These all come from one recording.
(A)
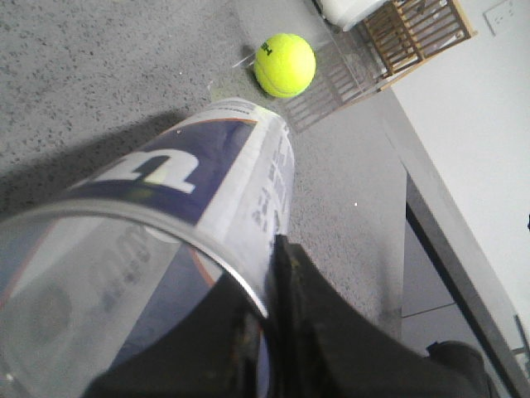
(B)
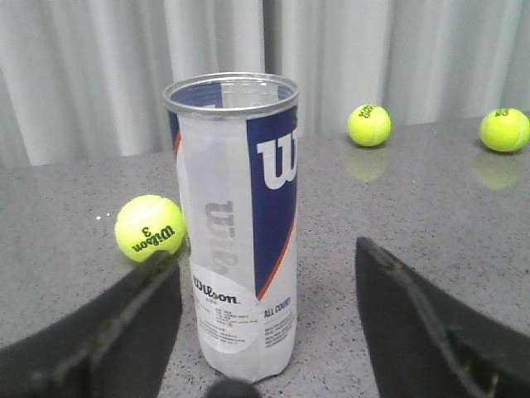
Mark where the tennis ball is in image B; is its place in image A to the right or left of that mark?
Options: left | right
left
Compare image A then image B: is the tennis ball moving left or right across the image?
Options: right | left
right
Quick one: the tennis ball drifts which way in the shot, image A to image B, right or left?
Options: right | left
right
